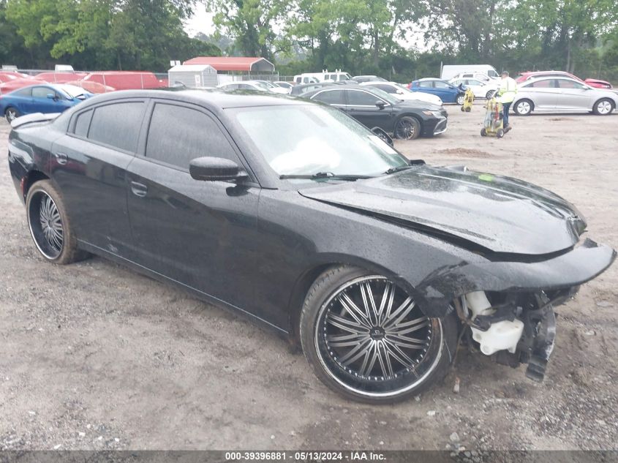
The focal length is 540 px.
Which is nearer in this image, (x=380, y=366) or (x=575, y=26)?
(x=380, y=366)

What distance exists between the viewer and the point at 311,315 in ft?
9.43

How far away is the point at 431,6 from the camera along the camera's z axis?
60.4 m

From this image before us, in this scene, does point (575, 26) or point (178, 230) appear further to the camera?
point (575, 26)

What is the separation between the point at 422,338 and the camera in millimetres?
2777

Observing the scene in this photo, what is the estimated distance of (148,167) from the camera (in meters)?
3.75

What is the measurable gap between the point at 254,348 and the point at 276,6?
202 ft

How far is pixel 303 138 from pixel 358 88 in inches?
474

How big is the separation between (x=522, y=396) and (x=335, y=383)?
103cm

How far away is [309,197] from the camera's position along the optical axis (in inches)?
119

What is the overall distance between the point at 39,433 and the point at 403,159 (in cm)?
300

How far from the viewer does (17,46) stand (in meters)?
56.5

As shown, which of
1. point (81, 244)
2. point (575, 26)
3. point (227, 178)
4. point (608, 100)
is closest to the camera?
point (227, 178)

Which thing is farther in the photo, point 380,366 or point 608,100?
point 608,100

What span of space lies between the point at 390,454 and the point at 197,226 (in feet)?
5.81

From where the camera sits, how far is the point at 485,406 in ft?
9.40

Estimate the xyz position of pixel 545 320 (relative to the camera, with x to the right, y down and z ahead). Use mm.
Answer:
(1221, 457, 2781)

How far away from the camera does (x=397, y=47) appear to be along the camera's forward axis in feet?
201

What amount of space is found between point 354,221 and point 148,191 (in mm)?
1620

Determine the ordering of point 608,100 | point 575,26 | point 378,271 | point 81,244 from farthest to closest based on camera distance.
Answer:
point 575,26 > point 608,100 > point 81,244 > point 378,271

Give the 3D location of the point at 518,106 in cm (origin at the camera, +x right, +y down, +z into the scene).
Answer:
(857, -511, 2198)

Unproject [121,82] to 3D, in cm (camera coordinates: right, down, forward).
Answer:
(-1071, -854, 3080)

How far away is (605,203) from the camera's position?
23.4 feet
